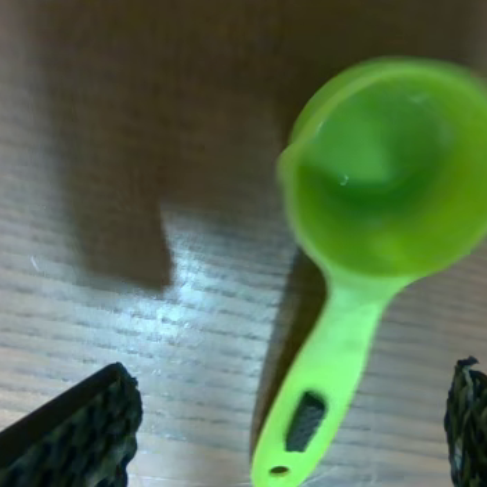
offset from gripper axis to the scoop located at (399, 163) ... 26 mm right, then 40 mm up
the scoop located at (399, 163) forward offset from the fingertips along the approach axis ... 37 mm
